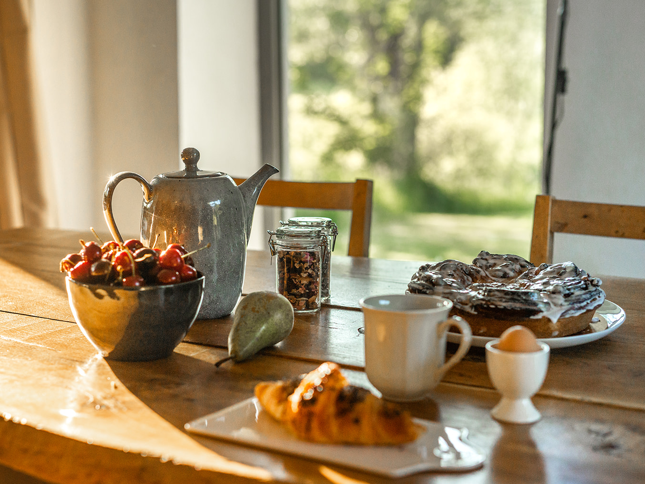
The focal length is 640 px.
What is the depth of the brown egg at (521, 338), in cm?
58.8
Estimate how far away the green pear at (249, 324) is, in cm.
77.3
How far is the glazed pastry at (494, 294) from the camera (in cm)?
78.0
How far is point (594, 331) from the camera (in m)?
0.816
